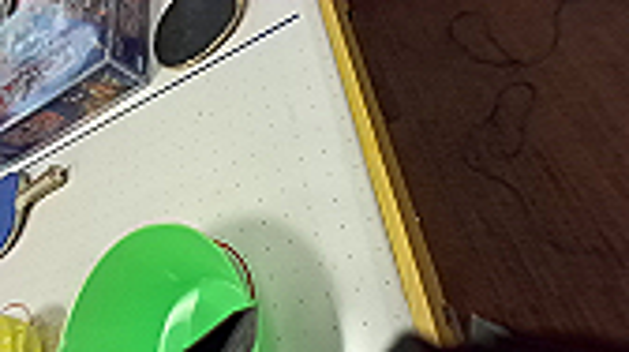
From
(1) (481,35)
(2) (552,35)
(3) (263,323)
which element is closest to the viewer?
(3) (263,323)

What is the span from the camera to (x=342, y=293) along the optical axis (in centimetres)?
26.6

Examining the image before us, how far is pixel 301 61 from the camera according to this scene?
1.185 feet

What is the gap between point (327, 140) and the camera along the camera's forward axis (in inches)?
12.42

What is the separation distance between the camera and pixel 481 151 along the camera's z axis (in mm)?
971

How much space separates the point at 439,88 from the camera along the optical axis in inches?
42.64

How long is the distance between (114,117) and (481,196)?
886 millimetres

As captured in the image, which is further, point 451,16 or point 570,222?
point 451,16

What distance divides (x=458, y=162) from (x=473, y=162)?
0.04m

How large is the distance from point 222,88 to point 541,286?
0.86 m

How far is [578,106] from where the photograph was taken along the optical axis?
0.89m

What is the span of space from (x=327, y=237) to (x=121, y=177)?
12.01 inches

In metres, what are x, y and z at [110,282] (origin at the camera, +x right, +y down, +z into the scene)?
(-0.178, 0.094, 0.296)

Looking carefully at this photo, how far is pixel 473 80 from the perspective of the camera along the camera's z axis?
1041mm

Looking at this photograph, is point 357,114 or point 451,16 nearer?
point 357,114

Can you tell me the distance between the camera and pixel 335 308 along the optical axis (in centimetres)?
26.4

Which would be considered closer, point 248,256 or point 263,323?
point 263,323

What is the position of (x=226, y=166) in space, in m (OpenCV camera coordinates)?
(-0.093, -0.010, 0.362)

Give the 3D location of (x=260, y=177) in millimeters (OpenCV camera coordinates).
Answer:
(-53, 2, 337)

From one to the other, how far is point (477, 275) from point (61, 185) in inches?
36.24

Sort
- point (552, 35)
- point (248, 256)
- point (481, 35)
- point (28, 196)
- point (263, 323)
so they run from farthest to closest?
1. point (481, 35)
2. point (552, 35)
3. point (28, 196)
4. point (248, 256)
5. point (263, 323)

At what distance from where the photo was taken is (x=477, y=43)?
3.512 feet

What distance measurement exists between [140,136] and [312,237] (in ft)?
0.97
